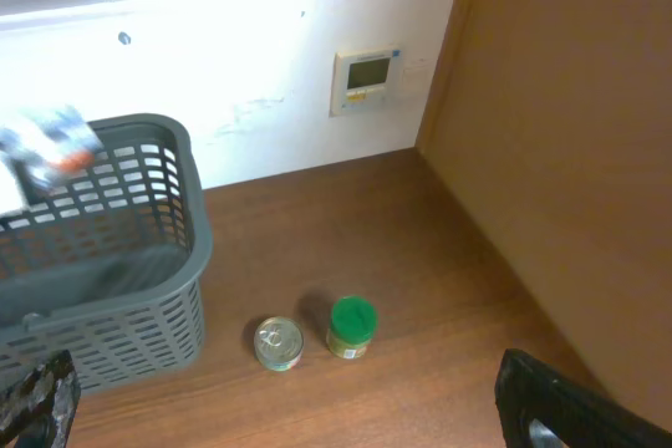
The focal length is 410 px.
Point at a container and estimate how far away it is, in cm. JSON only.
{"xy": [352, 319], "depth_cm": 57.5}
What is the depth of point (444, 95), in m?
0.814
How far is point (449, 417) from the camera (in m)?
0.569
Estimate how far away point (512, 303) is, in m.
0.689
